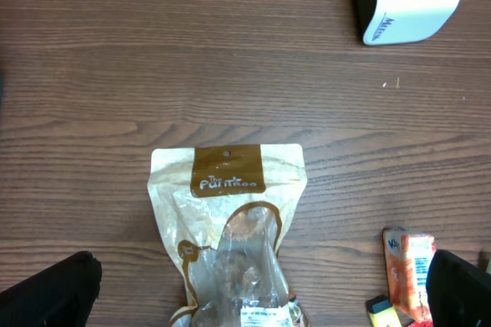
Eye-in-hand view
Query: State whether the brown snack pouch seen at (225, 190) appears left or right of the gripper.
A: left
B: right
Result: A: left
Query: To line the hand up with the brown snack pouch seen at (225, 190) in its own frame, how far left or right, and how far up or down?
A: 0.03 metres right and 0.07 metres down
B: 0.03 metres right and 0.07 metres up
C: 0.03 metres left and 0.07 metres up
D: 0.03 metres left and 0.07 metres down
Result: D: 0.03 metres left and 0.07 metres down
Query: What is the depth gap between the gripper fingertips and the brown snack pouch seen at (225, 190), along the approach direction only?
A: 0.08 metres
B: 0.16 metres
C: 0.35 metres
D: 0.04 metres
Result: B: 0.16 metres
